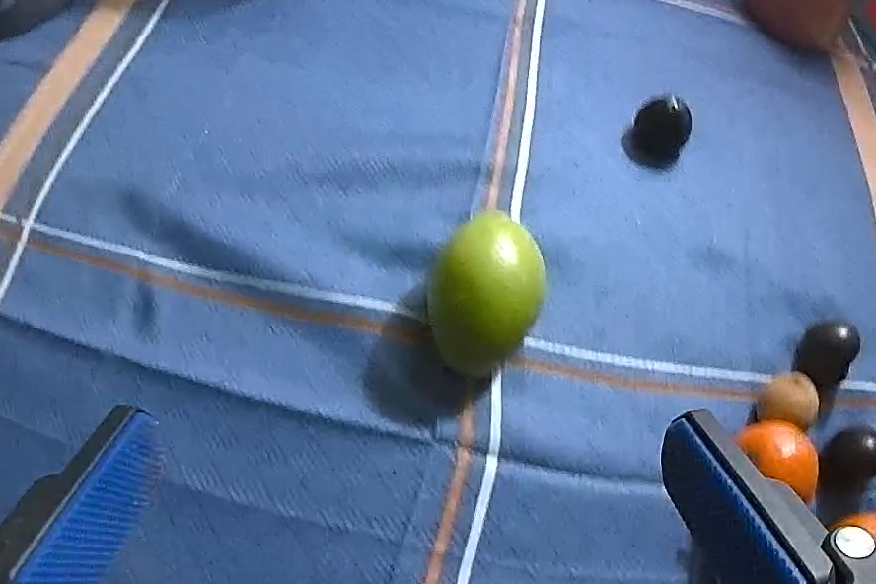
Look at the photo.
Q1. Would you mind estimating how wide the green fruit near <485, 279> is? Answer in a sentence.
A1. The real-world width of the green fruit near <485, 279> is close to 3.7 cm.

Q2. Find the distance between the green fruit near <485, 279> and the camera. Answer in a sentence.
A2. In camera coordinates, the green fruit near <485, 279> has a depth of 18.4 cm.

